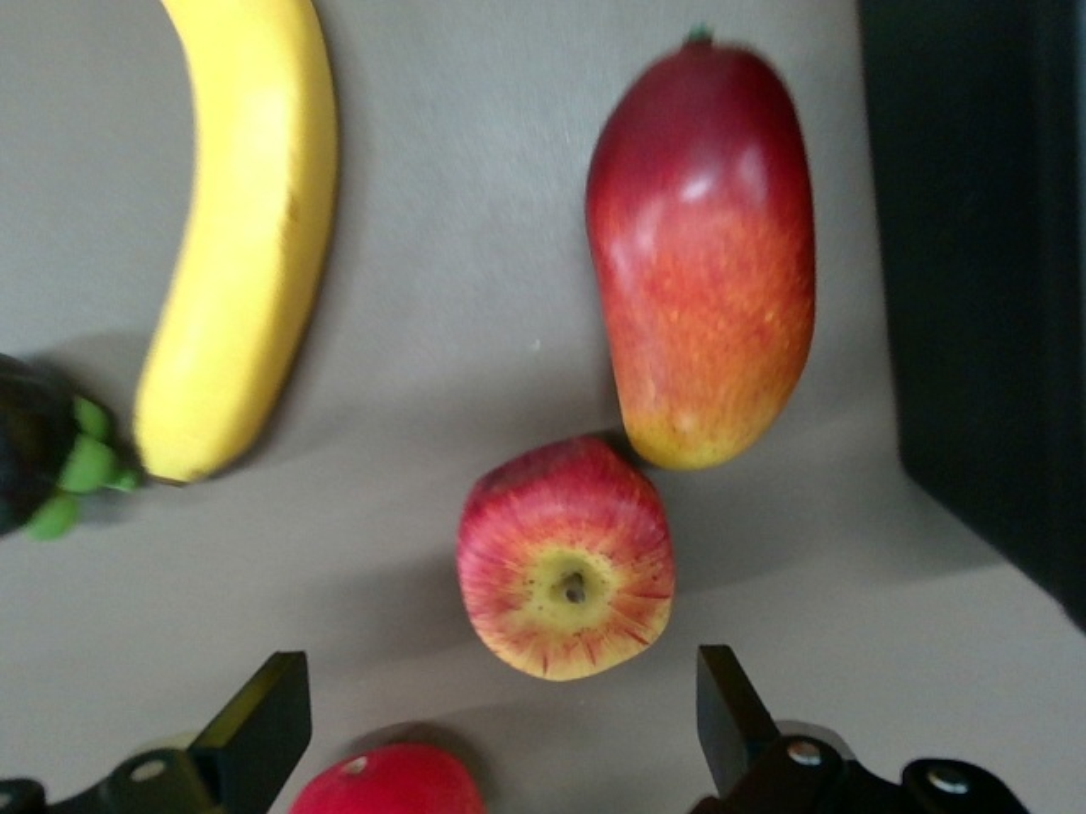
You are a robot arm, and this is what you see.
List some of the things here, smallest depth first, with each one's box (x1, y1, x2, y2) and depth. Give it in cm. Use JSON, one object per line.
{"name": "black box", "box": [859, 0, 1086, 629], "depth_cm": 14.9}
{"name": "red apple", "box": [585, 32, 814, 470], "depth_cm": 16.5}
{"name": "red apple", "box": [456, 436, 674, 680], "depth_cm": 18.4}
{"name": "yellow banana", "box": [134, 0, 338, 483], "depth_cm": 19.2}

